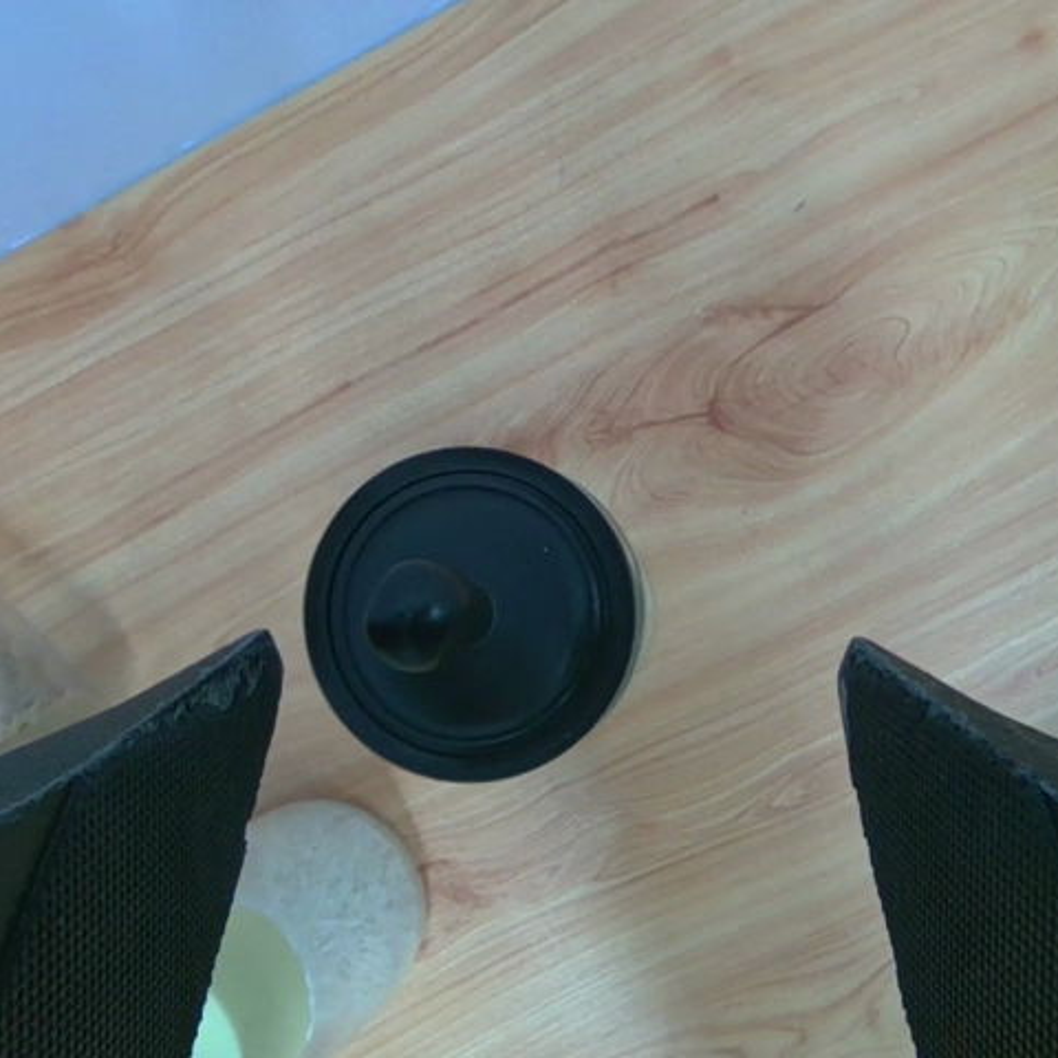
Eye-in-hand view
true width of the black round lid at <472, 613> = 2.4 inches
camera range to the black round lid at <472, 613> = 6.0 inches
